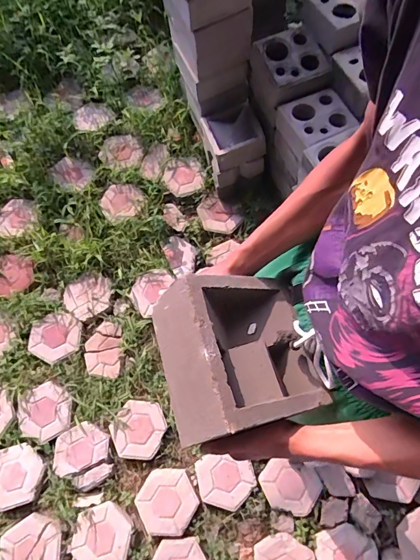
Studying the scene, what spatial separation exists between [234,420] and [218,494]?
1.086 meters

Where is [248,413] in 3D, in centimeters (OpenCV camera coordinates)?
(4.5, 15.4, 43.0)

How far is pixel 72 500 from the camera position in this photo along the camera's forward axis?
1311 mm

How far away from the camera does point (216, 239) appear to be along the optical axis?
1642 mm

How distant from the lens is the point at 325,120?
1206mm

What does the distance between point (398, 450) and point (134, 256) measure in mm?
1323

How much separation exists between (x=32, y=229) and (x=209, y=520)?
4.415 feet

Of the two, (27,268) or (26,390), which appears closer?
(26,390)

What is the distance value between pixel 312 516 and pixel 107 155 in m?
1.697

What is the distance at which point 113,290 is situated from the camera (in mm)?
1524

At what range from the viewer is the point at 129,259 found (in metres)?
1.572

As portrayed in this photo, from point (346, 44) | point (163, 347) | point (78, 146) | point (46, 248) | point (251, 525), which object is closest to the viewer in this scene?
point (163, 347)

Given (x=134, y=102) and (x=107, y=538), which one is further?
(x=134, y=102)

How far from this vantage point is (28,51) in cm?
173.7

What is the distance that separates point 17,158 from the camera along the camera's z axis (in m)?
1.590

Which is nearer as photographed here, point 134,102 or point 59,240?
point 59,240

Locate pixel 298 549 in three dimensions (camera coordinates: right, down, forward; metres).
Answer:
(0.300, 0.913, 1.263)

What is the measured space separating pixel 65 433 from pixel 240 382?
1.140 meters

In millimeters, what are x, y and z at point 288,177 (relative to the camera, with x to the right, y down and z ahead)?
(297, -385, 1403)

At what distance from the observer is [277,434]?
1.563 ft

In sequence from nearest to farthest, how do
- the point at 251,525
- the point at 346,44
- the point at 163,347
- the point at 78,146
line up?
the point at 163,347 < the point at 346,44 < the point at 251,525 < the point at 78,146

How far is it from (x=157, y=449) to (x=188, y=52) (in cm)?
139.1

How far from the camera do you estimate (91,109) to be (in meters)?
1.810
